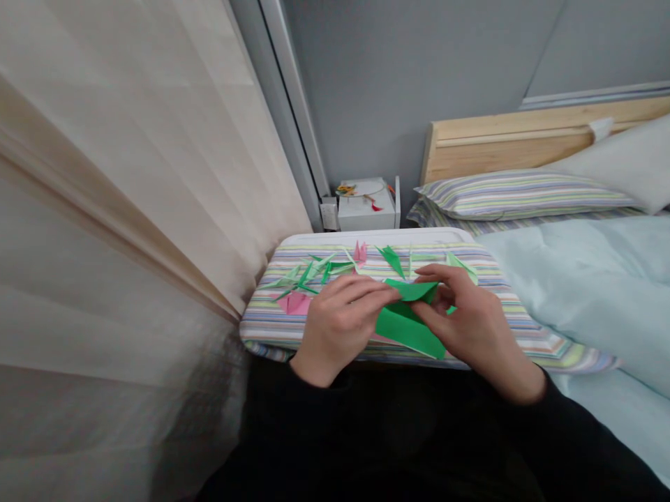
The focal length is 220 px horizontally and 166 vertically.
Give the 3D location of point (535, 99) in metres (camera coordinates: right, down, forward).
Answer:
(0.964, -0.966, 1.020)

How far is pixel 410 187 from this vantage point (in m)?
1.391

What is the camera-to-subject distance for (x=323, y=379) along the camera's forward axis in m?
0.204

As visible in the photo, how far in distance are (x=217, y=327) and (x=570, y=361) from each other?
0.568 m

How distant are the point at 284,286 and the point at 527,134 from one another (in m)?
1.364

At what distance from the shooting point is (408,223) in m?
1.542

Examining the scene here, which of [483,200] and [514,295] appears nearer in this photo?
[514,295]

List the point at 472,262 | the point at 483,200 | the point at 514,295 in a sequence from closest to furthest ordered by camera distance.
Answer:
the point at 514,295 → the point at 472,262 → the point at 483,200

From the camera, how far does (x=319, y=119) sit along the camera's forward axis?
1158mm

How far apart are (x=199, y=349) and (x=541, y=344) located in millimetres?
520

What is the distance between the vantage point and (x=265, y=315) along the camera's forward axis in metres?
0.416

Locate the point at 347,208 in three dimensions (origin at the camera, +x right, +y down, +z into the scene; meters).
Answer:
(0.055, -0.246, 0.967)

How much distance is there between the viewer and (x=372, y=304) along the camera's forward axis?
0.656ft

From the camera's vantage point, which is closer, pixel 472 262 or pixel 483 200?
pixel 472 262

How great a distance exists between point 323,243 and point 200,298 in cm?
30.9

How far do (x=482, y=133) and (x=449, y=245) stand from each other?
0.924m

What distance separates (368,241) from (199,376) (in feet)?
1.507

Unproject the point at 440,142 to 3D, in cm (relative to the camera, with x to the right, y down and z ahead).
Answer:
(48.8, -66.7, 100.5)

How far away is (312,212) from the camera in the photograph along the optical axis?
102.2cm

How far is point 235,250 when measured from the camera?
409 mm

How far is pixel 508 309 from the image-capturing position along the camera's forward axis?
1.149 feet

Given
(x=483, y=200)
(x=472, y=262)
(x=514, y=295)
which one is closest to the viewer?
(x=514, y=295)
